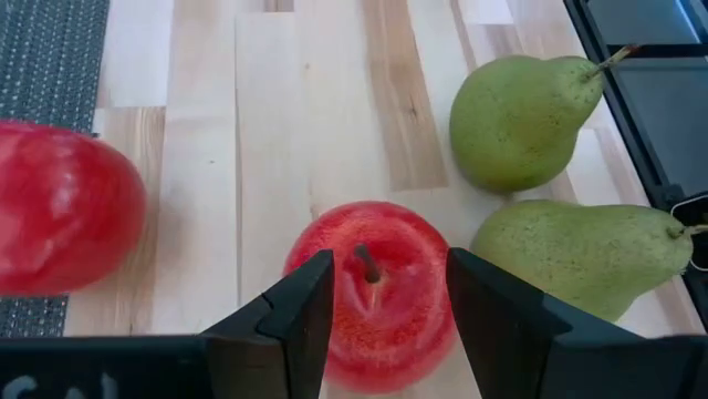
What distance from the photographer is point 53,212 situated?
0.138m

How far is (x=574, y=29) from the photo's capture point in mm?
300

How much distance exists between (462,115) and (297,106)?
10.9cm

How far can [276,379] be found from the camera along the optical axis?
2.16 inches

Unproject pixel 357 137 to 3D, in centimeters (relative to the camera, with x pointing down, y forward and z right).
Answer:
(-4.3, 23.9, 0.0)

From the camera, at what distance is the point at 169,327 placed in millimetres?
187

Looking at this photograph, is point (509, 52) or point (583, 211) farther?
point (509, 52)

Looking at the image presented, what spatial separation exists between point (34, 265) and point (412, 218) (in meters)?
0.147

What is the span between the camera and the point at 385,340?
13.1cm

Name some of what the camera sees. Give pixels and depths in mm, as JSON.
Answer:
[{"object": "red apple", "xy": [376, 294], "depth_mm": 136}]

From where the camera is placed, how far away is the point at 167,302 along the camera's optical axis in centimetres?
19.1

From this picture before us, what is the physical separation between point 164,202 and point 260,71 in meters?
0.110

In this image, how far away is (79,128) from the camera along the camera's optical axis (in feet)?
0.722

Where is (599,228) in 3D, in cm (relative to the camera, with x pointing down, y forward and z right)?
(1.0, 14.6, 9.9)

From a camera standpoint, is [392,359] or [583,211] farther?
[583,211]

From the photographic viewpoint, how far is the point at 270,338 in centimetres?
5.7

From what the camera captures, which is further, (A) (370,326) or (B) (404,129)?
(B) (404,129)

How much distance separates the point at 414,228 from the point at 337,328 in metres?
0.049
